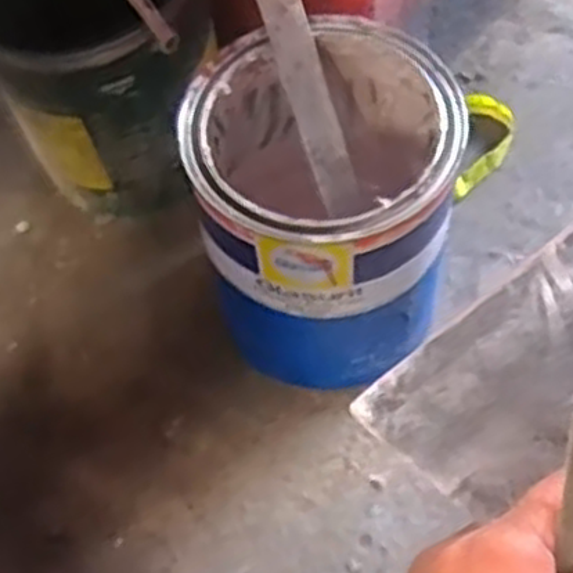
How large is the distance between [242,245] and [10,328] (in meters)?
0.28

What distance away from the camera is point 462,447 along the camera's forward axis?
0.824 ft

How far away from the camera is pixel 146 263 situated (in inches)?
30.07

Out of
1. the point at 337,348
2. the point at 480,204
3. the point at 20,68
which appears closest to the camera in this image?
the point at 20,68

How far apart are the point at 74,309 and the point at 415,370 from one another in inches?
21.10

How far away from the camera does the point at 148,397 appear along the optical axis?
71.0 cm

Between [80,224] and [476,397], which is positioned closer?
[476,397]

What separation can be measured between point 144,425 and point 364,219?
27.4 cm

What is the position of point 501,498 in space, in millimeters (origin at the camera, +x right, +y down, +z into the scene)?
(57, 56, 250)

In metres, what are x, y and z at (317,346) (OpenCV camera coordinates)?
(0.023, 0.044, 0.688)

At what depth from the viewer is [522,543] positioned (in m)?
0.23

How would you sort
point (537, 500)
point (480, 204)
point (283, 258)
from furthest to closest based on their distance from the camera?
point (480, 204) → point (283, 258) → point (537, 500)

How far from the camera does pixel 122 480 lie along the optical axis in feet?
2.21

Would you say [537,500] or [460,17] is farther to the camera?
[460,17]

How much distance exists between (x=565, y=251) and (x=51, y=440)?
515mm

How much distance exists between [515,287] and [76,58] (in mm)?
434

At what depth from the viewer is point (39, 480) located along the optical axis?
26.76 inches

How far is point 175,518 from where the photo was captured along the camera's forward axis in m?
0.66

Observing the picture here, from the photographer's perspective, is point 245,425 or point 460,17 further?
point 460,17

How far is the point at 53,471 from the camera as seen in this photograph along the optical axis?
2.244 ft

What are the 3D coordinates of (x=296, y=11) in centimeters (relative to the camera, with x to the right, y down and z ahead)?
(0.6, -16.7, 57.9)

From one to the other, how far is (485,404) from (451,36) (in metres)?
0.59

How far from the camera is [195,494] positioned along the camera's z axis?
2.206 feet
